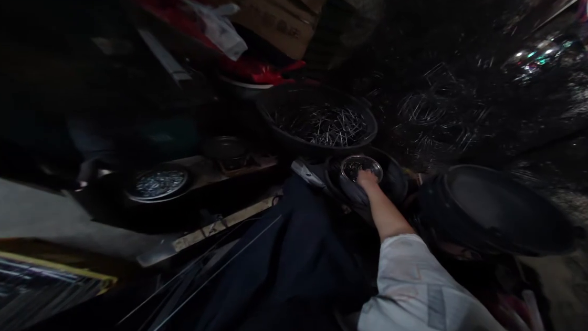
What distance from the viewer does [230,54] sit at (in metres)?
0.534

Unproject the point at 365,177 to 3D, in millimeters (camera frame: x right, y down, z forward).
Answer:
(254, 58, 548)

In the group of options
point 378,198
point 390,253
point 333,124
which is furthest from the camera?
point 333,124

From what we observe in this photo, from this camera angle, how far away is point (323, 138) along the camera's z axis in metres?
0.631

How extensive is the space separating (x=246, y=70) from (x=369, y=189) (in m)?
0.754

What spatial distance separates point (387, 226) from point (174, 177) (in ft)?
2.650

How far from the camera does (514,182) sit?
1.517 ft

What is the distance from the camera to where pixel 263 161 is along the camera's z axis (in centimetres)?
90.4

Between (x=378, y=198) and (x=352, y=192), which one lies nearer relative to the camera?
(x=378, y=198)

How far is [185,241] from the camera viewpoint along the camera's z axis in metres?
0.837

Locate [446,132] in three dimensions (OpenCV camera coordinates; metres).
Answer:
(0.979, -0.284, 0.836)

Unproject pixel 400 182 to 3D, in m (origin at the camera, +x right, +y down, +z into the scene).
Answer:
(0.497, 0.113, 0.684)

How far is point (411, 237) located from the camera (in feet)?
0.941

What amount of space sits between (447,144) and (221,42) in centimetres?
121.7

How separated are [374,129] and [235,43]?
57.0cm

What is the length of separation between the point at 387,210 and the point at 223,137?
76.7 centimetres

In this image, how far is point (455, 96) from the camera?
2.803 feet

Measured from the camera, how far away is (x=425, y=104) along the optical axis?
849mm

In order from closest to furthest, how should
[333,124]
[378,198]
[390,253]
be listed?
[390,253] → [378,198] → [333,124]

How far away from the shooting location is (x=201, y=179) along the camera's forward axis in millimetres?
827

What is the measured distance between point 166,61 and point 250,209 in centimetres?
73.4

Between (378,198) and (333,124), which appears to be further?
(333,124)
